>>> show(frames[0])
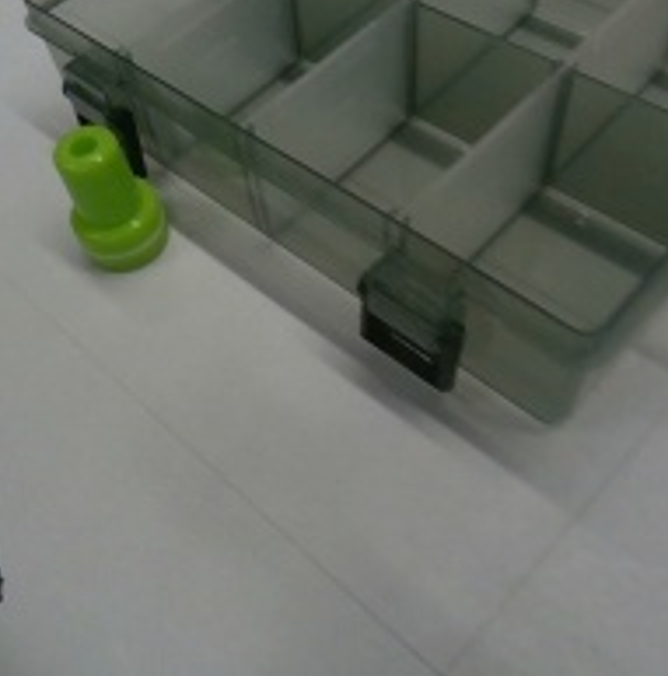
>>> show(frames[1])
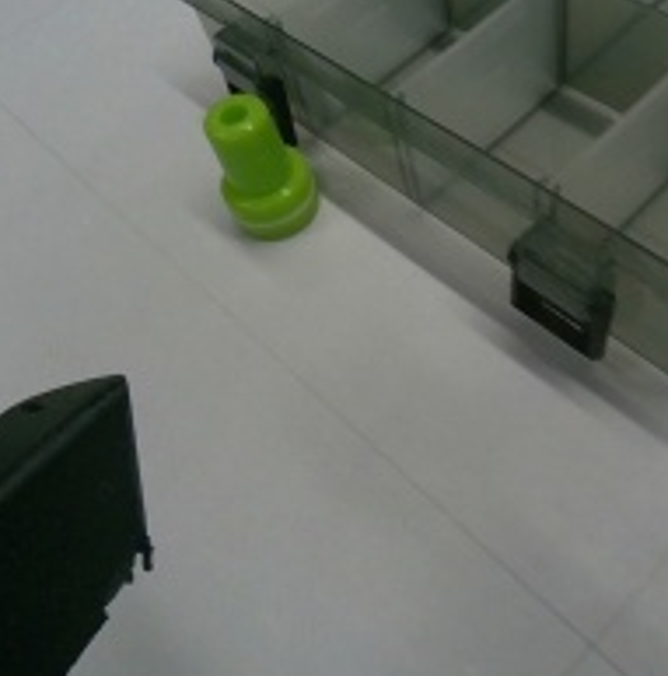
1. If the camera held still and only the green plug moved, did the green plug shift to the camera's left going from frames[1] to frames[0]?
Yes.
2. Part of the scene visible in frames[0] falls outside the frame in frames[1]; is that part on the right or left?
Right.
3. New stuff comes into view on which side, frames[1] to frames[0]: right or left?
Right.
